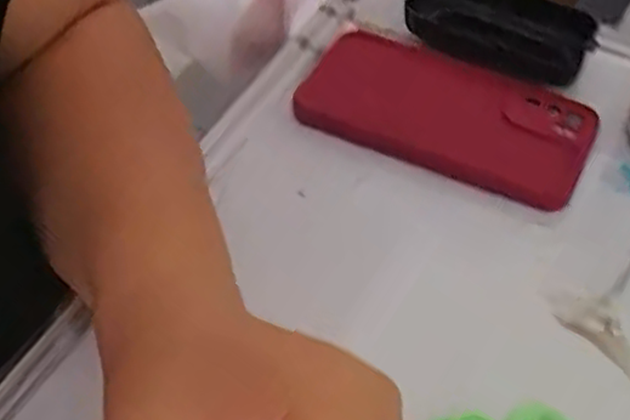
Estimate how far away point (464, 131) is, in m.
0.396
